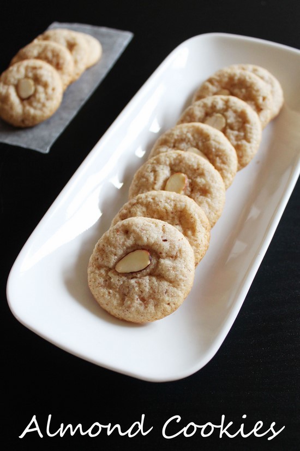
Find the true width of the almond cookie at (141, 269). Measure in cm.

About 5.5 centimeters.

In the real world, how long is the almond slice at (134, 261) (cm)?

About 1.9 centimeters.

What's the actual width across the almond slice at (134, 261) (cm)?

About 1.0 centimeters.

What width must the gripper clear to close on the cookie stack at (181, 195) (cm)?

About 5.1 centimeters.

